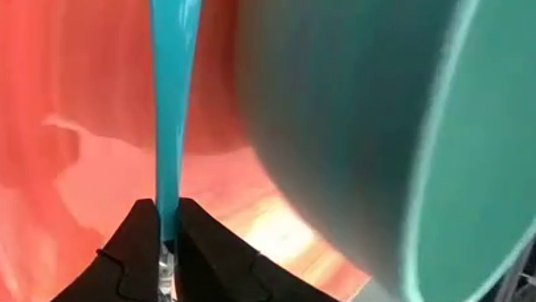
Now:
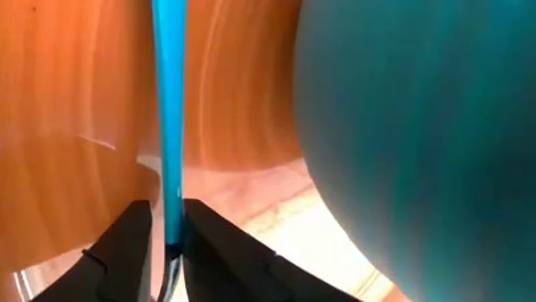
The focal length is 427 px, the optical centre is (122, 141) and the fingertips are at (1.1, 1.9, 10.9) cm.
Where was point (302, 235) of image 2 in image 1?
[259, 221]
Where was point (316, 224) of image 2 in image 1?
[271, 210]
